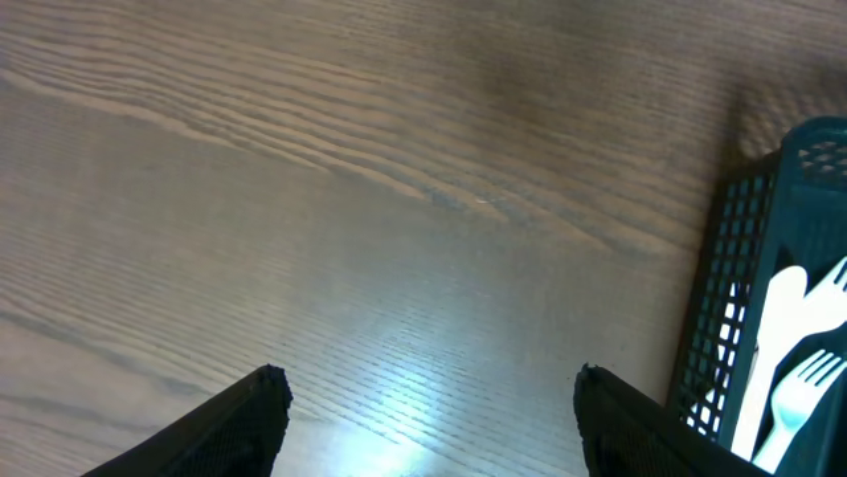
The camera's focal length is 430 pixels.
shift to point the gripper at the fork at <801, 390> (mm; count right and up as positive) = 245, -138
jaw tips to the fork at <801, 390> forward along the tool axis (mm) = 136
the black basket at <777, 217> from gripper fingertips (mm) = 216
